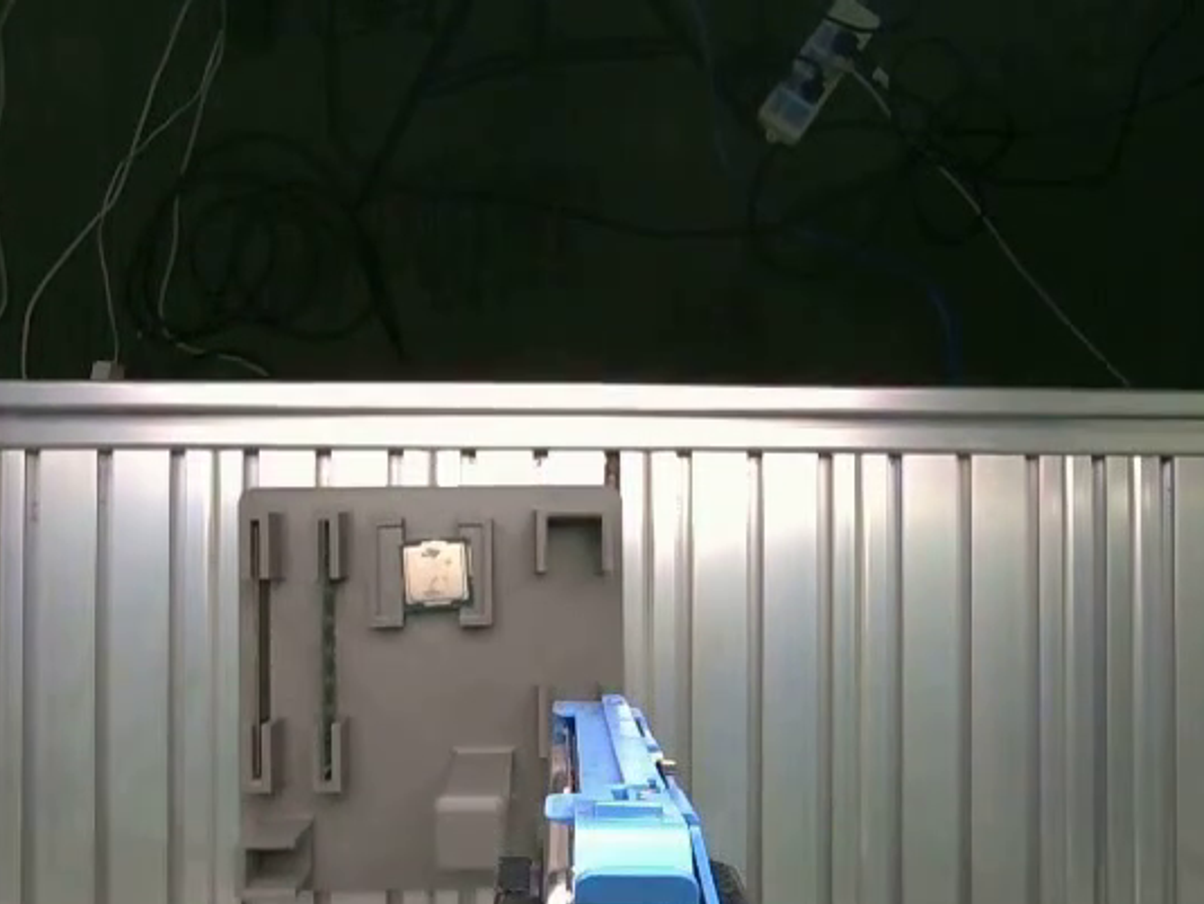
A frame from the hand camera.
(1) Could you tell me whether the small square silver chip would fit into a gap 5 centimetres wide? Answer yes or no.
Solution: yes
